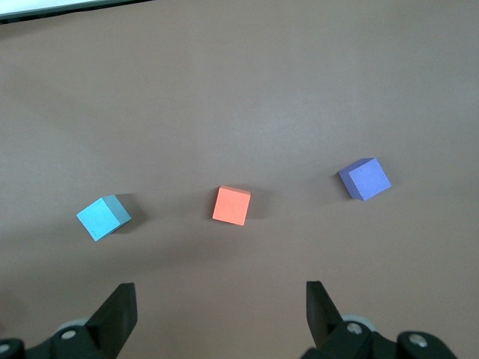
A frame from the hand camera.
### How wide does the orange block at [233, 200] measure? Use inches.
2.3

